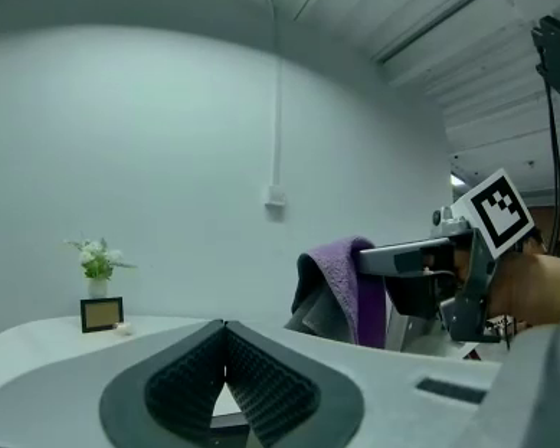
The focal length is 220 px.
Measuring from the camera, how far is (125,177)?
2.411 feet

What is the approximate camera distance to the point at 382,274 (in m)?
0.232

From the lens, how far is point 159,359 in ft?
0.199

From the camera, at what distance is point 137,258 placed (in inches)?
29.91

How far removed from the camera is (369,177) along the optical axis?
1.378 meters

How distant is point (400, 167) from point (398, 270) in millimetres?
1602

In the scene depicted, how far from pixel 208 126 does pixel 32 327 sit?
1078 millimetres

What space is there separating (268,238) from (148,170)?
24.67 inches

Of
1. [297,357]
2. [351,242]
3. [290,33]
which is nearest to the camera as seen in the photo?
[297,357]

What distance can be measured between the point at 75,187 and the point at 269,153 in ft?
2.990

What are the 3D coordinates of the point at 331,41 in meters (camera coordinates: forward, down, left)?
(1.314, -1.280, -0.448)

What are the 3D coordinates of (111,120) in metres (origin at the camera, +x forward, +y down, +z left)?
(0.695, -0.462, 0.705)

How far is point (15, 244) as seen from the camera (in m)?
0.487

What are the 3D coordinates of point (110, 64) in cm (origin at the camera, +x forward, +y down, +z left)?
(67.0, -78.1, 75.3)

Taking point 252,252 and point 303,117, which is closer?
point 252,252

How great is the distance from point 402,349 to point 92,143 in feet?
7.121

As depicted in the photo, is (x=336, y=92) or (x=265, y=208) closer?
(x=265, y=208)

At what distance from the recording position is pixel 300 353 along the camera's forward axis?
0.250ft

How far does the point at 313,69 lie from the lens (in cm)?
120.8

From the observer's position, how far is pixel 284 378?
6.9 cm

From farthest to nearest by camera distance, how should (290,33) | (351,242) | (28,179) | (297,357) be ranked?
1. (290,33)
2. (28,179)
3. (351,242)
4. (297,357)

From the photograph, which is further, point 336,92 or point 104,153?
point 336,92

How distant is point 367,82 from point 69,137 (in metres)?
1.879
